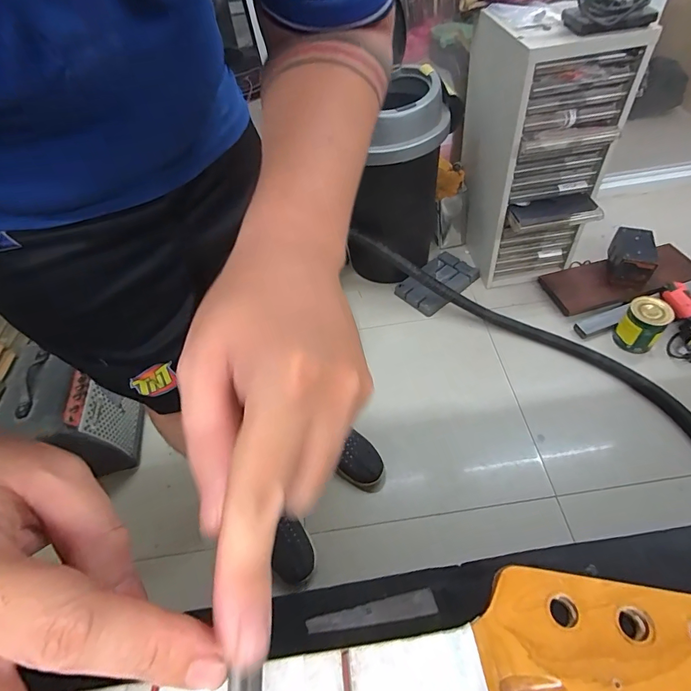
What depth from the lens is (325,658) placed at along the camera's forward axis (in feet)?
0.463

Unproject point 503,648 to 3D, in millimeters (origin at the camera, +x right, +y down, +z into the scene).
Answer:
(57, 109, 141)

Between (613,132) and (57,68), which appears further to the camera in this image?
(613,132)

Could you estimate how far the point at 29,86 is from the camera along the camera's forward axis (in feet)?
0.740

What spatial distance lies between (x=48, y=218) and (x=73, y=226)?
0.026 metres

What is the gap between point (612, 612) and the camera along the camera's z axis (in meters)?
0.145

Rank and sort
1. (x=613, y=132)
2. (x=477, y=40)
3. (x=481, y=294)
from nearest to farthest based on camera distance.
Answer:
(x=613, y=132) < (x=477, y=40) < (x=481, y=294)

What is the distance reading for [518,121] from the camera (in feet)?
2.988

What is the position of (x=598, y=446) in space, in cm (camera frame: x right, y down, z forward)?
(64.3, 25.5, 96.9)

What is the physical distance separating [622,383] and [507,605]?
117.0 cm

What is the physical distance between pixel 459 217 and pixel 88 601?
61.07 inches

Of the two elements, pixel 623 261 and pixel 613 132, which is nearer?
pixel 613 132

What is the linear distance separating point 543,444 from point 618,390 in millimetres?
288

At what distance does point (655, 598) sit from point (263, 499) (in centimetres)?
15.2

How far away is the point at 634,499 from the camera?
3.008 feet

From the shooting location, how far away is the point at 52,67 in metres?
0.217

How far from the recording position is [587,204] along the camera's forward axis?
1.068m

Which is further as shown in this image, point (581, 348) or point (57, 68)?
point (581, 348)

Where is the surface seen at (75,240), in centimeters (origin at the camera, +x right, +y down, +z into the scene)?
(-28.8, -11.4, 43.8)

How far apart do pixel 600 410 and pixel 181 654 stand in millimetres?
1201

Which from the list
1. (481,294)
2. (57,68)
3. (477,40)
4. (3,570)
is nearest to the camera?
(3,570)

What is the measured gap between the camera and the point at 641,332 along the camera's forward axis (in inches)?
41.51

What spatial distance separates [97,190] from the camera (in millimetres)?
400
